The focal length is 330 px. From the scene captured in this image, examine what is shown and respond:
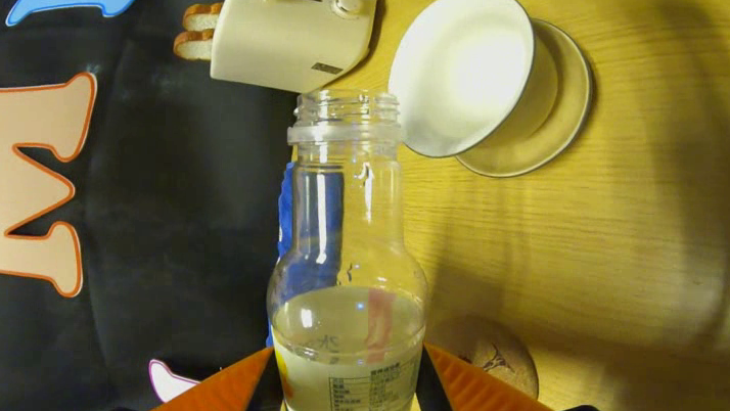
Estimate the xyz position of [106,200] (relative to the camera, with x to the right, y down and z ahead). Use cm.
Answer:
(-37.7, -1.2, 37.0)

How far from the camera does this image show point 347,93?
0.09 meters

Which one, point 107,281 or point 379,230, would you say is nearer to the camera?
point 379,230

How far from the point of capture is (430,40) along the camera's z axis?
139 millimetres

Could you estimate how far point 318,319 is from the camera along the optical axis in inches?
3.73

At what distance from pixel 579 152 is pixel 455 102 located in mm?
61

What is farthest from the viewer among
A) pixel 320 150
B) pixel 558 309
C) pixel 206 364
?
pixel 206 364

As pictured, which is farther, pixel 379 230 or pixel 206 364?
pixel 206 364

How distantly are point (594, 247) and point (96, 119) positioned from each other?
55.8 centimetres

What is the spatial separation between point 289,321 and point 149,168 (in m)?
0.43

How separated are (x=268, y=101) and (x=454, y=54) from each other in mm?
392

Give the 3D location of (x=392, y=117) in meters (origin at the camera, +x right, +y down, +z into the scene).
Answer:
(0.009, -0.032, 0.100)

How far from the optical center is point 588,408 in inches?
2.40

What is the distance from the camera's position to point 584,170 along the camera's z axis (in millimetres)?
118

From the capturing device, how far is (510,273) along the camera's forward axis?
0.478 feet

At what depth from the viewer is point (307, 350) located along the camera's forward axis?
0.312ft

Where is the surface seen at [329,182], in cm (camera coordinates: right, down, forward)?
(-1.0, -0.8, 9.6)

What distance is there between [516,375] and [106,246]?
1.707ft

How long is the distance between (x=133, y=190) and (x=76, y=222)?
0.380 ft

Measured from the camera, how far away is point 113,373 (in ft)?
1.14

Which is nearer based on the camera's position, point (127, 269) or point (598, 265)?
point (598, 265)

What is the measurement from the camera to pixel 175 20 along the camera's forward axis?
0.36 meters

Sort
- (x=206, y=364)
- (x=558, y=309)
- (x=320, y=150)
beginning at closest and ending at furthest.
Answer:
(x=320, y=150) < (x=558, y=309) < (x=206, y=364)
